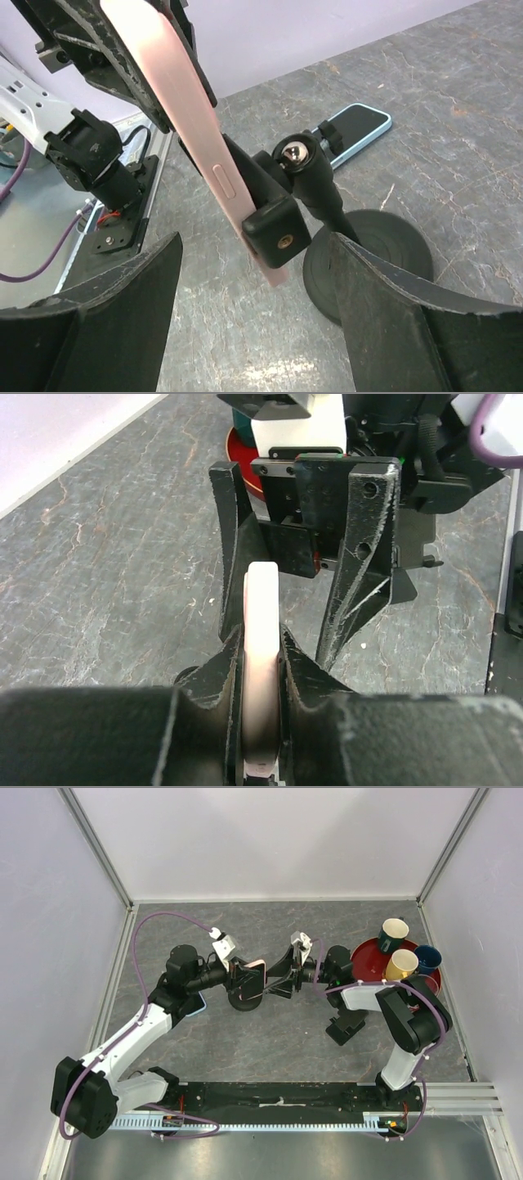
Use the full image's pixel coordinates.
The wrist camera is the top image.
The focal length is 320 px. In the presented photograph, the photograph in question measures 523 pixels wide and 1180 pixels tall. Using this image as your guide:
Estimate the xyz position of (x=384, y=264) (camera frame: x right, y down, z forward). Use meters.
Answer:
(0.041, 0.022, 0.104)

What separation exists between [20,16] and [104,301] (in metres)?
0.759

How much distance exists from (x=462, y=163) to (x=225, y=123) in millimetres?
380

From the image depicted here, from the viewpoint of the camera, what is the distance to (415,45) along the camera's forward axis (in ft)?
1.693

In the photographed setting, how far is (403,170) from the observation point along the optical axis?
359 mm

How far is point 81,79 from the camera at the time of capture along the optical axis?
69.0 cm

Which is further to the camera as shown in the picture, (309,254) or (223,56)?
(223,56)

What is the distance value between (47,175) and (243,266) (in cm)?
59.4

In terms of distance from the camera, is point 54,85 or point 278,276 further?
point 54,85

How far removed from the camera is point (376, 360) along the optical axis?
0.093 meters

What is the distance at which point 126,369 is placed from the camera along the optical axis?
0.286 feet

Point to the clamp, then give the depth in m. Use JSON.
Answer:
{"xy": [278, 231], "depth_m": 0.130}

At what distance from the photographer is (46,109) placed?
0.394m

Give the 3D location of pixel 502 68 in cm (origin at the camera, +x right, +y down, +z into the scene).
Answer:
(31.2, -16.5, 40.6)

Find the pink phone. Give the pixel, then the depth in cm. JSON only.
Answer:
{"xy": [192, 136], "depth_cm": 9.9}

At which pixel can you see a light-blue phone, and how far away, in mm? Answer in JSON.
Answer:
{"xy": [357, 129], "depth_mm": 415}

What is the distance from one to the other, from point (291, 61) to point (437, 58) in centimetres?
29.4

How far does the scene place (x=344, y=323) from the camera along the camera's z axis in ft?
0.412

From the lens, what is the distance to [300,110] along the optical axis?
0.513 meters

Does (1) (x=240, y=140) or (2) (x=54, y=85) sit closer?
(1) (x=240, y=140)
